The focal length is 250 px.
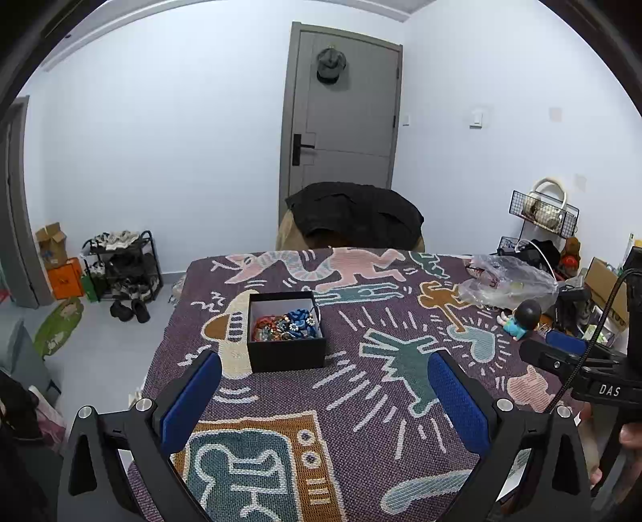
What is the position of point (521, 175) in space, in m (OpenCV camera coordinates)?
(0.863, -0.454, 0.747)

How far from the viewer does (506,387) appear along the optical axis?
0.961 feet

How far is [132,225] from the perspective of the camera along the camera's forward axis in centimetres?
146.5

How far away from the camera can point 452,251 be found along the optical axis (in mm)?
1283

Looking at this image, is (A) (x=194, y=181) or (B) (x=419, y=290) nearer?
(B) (x=419, y=290)

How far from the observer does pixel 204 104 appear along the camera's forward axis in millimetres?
1231

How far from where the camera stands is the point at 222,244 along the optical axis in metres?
1.78

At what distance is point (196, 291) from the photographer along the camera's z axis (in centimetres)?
47.3

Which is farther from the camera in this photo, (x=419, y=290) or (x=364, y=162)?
(x=364, y=162)

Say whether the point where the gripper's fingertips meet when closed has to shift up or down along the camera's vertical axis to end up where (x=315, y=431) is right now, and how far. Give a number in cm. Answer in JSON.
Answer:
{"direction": "down", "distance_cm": 14.3}

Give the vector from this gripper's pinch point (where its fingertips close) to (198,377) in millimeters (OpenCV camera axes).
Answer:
(-50, 5, -46)

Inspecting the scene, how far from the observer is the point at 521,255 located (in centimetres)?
51.3

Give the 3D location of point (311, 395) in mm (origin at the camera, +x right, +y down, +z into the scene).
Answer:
(-15, 152, 299)

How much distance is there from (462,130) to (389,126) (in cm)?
74.9

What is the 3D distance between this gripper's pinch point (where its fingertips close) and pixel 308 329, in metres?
0.22

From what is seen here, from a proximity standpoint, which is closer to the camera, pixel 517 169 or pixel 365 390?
pixel 365 390

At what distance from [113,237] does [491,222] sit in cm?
238.4

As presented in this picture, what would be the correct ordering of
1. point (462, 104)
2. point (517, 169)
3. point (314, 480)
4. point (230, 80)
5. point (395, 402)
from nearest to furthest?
point (314, 480) < point (395, 402) < point (517, 169) < point (462, 104) < point (230, 80)

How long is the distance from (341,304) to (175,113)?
1750 mm

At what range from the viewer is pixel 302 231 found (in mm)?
767

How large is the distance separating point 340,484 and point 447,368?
211mm

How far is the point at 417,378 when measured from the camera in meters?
0.33

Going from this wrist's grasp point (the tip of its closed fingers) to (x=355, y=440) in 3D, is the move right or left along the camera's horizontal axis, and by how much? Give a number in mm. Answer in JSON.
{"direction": "right", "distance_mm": 38}

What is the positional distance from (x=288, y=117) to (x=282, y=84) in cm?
26.7

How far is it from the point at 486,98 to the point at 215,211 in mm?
1875

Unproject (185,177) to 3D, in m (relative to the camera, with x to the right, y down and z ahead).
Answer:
(-0.975, -0.723, 1.448)

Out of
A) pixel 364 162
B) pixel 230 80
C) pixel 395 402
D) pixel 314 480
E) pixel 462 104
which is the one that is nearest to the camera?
pixel 314 480
